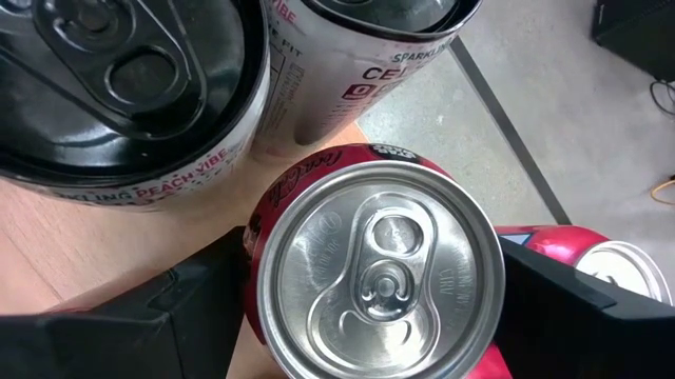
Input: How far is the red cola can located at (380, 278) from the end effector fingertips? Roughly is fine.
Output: 0.04 metres away.
